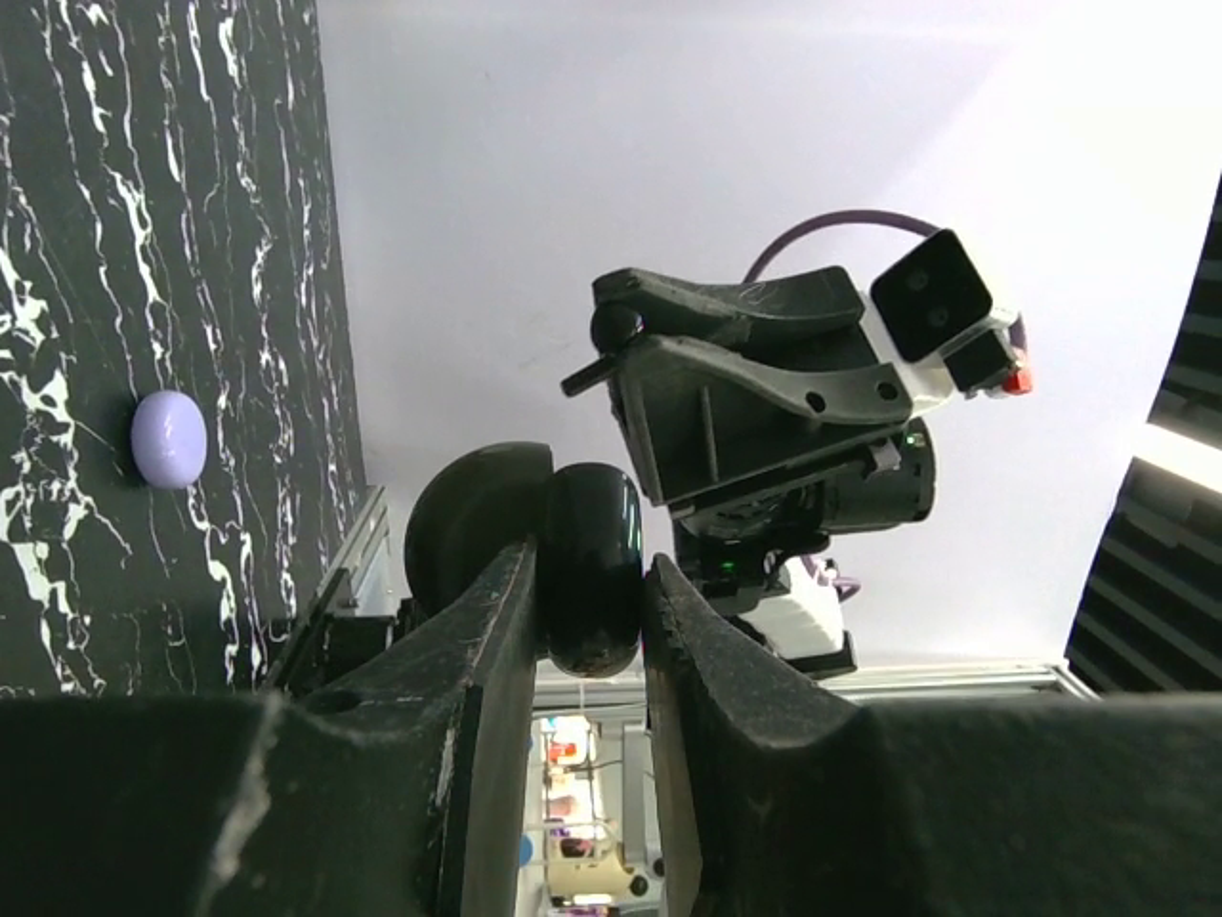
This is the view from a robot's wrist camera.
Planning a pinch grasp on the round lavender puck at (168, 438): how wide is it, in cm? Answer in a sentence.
The round lavender puck at (168, 438) is roughly 3.8 centimeters across.
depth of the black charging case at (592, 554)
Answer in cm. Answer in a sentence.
The camera is separated from the black charging case at (592, 554) by 13.7 centimeters.
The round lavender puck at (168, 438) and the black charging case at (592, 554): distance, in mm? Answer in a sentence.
The distance separating the round lavender puck at (168, 438) and the black charging case at (592, 554) is roughly 305 millimeters.
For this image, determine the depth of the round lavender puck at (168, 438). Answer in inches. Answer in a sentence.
The round lavender puck at (168, 438) is at a depth of 14.2 inches.
